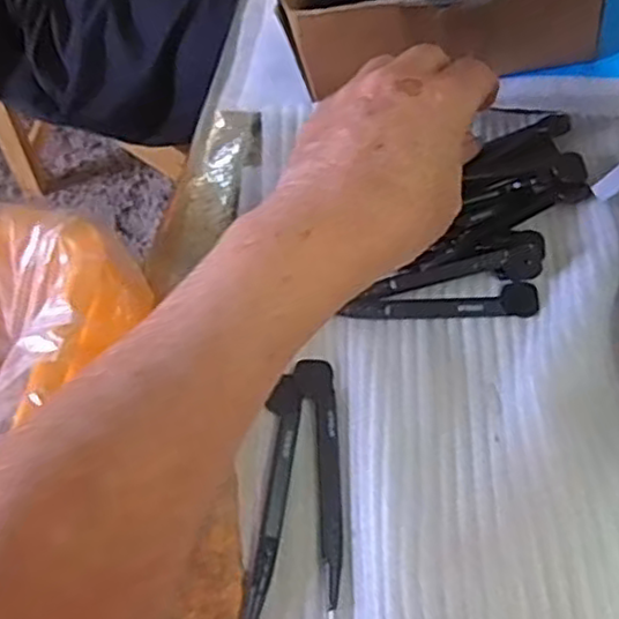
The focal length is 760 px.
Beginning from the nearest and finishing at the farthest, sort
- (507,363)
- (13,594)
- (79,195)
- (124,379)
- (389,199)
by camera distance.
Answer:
(13,594) < (124,379) < (389,199) < (507,363) < (79,195)

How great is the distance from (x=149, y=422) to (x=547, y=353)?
171 mm

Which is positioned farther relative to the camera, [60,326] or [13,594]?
[60,326]

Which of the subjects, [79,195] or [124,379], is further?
[79,195]

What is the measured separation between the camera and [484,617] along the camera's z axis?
0.263 metres

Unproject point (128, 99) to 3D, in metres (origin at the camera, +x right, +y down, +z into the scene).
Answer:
(-0.146, -0.172, 0.628)

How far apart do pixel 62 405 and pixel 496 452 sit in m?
0.161

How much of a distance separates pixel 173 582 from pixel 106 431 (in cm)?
4.5

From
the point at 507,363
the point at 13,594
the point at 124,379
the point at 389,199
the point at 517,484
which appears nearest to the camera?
the point at 13,594

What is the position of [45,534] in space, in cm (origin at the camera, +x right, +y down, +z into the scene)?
(-6.0, 5.1, 19.7)

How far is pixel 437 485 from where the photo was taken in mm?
298

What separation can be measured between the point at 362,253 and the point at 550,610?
13.4 centimetres

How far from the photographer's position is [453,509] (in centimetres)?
28.7

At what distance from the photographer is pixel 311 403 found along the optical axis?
13.24 inches

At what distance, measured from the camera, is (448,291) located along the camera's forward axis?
347mm

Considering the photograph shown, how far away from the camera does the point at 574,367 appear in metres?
0.306

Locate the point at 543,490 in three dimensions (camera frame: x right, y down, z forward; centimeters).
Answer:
(8.5, 6.5, 27.5)

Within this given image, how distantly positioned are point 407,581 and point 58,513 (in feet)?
0.427

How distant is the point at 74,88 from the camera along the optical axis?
2.114 feet

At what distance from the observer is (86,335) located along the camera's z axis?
1.084 ft

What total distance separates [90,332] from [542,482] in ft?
0.623

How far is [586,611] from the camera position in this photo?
0.254m
